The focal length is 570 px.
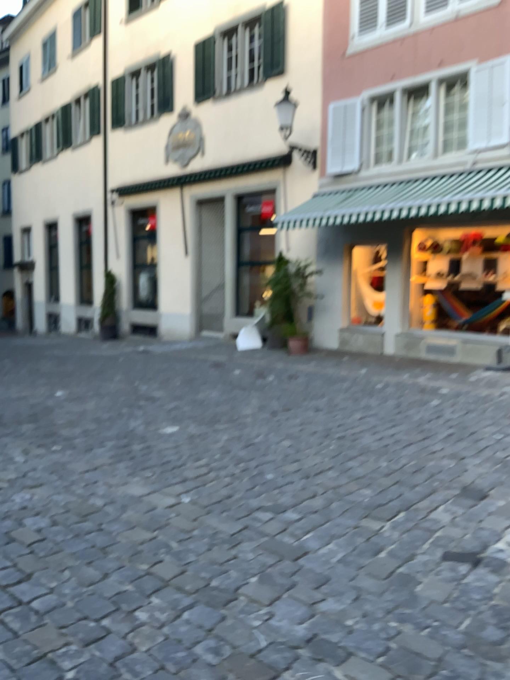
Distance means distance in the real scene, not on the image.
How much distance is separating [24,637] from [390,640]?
4.28 ft

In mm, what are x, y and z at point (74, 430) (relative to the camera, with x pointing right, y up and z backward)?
(-1486, -809, -4734)

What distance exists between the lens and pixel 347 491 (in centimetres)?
355

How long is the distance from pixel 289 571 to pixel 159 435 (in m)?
2.34

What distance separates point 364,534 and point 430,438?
6.68 ft

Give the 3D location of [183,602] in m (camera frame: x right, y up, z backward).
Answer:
(-0.28, -1.07, -2.27)

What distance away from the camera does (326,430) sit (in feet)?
16.3

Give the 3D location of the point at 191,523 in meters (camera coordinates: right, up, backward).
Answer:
(-0.33, -1.01, -3.02)

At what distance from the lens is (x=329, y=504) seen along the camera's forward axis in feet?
10.9

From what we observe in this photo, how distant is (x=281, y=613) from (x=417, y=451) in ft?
8.11

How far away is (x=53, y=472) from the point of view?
3.70 meters

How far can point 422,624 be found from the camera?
7.18 ft

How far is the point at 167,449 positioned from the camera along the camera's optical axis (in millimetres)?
4340

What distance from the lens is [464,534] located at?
9.73ft

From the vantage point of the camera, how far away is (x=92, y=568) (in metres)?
2.51

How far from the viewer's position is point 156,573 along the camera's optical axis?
97.9 inches

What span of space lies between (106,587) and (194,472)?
4.86ft
